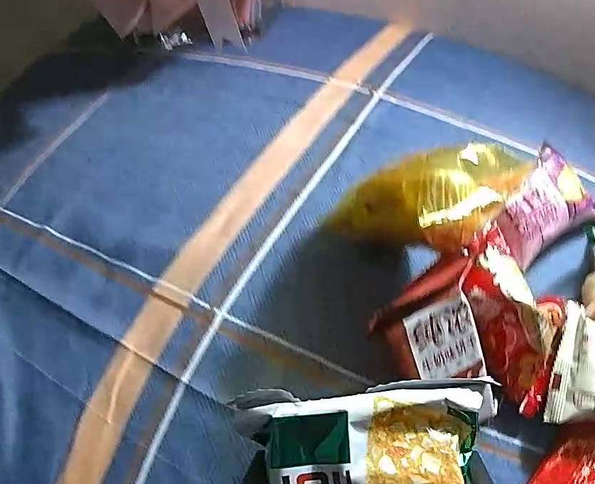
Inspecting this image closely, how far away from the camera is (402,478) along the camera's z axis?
0.281ft

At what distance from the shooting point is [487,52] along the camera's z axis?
405mm

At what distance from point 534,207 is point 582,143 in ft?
0.511

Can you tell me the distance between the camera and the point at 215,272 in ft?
0.798

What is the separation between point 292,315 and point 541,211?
15.4 centimetres

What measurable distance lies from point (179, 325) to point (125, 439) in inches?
2.61

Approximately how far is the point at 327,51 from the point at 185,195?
8.40 inches

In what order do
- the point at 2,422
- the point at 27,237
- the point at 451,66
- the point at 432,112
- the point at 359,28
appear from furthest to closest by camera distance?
the point at 359,28 > the point at 451,66 > the point at 432,112 > the point at 27,237 > the point at 2,422

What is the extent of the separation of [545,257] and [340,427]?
210 mm

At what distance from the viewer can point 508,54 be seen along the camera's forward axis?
0.399 m

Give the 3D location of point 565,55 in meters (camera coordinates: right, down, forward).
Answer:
(0.259, -0.214, 0.364)

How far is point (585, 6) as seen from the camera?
0.314m

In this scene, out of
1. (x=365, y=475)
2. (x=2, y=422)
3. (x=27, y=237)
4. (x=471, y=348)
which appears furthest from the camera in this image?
(x=27, y=237)

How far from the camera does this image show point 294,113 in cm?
33.1

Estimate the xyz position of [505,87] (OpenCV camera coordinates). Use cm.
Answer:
(18.4, -15.5, 36.1)

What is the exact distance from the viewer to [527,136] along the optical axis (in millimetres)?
315

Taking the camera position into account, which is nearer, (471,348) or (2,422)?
(471,348)

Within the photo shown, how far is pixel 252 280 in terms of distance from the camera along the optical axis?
9.40 inches

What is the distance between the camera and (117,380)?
0.207 meters

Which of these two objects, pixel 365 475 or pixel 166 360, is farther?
pixel 166 360

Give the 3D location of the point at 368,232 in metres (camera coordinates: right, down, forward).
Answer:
(0.036, -0.005, 0.225)

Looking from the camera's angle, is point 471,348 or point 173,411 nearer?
point 471,348

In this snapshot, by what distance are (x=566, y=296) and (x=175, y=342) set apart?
0.739 ft
